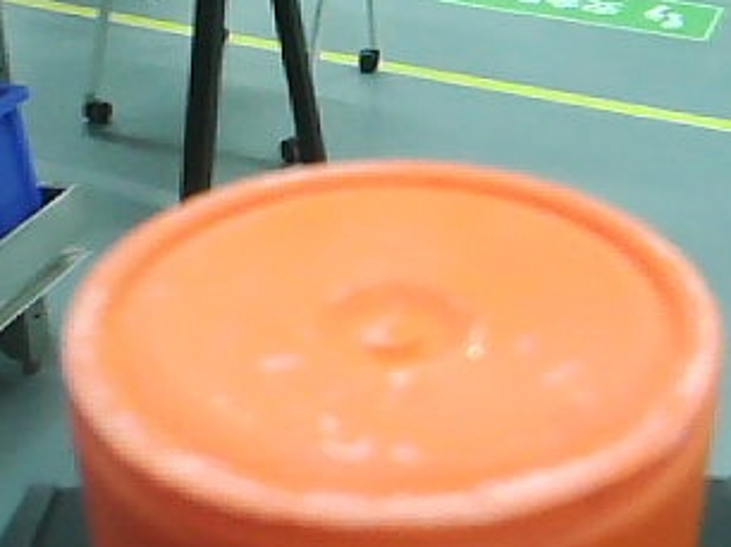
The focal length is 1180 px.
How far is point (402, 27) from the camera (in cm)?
319.6
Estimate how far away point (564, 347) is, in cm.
8.1
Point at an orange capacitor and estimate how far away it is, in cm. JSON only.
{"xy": [392, 423], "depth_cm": 7.5}
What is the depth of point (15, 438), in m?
1.74
